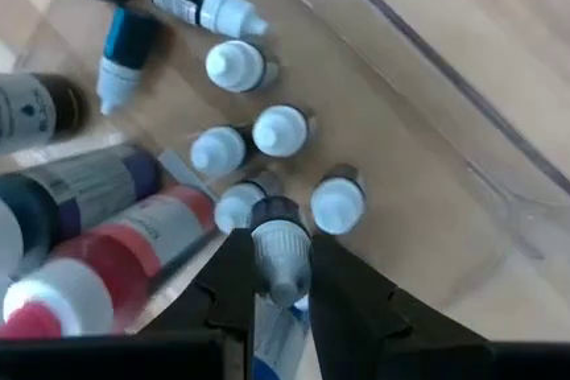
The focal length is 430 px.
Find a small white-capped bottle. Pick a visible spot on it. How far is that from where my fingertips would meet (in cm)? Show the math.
Where the fingertips would meet: at (293, 255), depth ≈ 11.0 cm
Small white-capped bottle: at (337, 202), depth ≈ 14.5 cm
Forward = object depth − fingertip depth = 14.5 − 11.0 = 3.5 cm
Right of the fingertips ≈ 1.8 cm
Down from the fingertips ≈ -1.2 cm
Distance = √(forward² + right² + down²) = √(3.5² + 1.8² + (-1.2)²) = 4.1 cm
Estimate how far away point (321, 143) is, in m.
0.183
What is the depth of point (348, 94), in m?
0.176
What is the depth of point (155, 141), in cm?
20.6
